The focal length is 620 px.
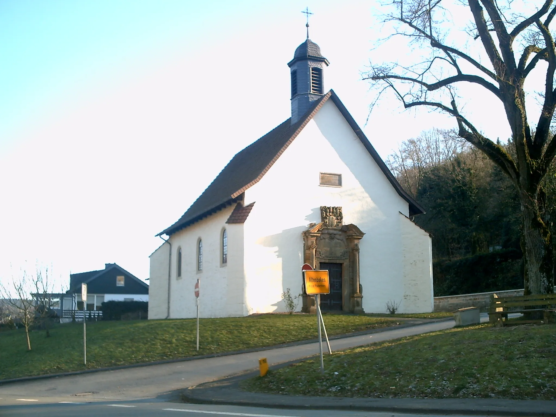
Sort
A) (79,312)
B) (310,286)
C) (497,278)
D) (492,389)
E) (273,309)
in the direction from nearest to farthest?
(492,389)
(310,286)
(273,309)
(497,278)
(79,312)

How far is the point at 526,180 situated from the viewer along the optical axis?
56.0 ft

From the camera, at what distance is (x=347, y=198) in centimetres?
2875

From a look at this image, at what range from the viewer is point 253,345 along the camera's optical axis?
19.9m

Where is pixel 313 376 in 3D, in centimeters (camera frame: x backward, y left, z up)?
(-1310, -74, -353)

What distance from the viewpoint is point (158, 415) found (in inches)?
379

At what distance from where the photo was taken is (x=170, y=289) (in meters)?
37.0

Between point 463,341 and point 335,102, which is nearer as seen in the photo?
point 463,341

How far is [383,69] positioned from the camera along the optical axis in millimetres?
18656

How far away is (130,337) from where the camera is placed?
21594mm

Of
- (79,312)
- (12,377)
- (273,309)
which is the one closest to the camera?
(12,377)

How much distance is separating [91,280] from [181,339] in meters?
44.1

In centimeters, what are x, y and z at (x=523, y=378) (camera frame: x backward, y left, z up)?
(-1063, -419, -290)

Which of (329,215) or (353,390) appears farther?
(329,215)

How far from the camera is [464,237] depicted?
4325 cm

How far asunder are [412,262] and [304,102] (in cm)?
941

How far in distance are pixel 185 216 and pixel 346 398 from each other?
86.1 ft

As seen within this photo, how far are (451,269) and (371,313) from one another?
45.7 feet

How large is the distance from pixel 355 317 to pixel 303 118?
954 centimetres

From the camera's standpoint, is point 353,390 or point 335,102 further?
point 335,102

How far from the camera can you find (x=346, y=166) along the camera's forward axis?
95.5 feet

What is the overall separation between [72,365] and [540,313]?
1331cm

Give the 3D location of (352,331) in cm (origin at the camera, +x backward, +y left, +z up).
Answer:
(-2109, -253, -416)
